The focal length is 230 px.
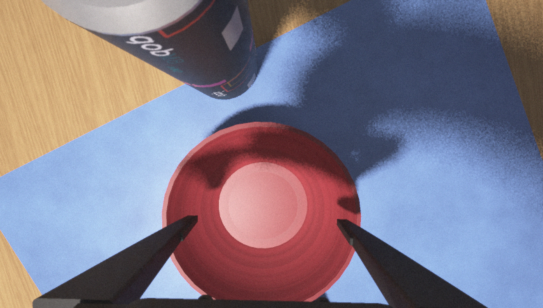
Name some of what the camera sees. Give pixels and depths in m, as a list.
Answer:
- can (177, 38): 0.063 m
- bowl (262, 214): 0.191 m

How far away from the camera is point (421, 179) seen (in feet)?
0.634

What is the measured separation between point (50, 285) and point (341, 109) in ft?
0.947

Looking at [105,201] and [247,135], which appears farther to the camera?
[105,201]

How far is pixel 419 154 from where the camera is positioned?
191 millimetres

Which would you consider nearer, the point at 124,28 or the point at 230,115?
the point at 124,28

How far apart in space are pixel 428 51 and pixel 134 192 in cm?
26.2

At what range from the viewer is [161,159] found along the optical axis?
189 mm

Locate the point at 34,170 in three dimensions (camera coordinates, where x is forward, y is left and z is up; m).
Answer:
(0.189, 0.193, -0.013)

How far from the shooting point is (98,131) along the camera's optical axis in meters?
0.186

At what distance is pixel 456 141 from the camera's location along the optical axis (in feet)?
0.624

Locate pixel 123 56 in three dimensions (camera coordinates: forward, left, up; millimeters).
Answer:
(182, 116, 76)

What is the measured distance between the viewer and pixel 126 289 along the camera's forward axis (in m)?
0.080

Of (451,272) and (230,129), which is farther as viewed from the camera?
(451,272)

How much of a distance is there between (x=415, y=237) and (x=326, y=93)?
0.472ft

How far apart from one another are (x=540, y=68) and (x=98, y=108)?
14.00 inches

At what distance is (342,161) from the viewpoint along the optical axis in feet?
0.627

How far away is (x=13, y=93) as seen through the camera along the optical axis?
0.184 metres
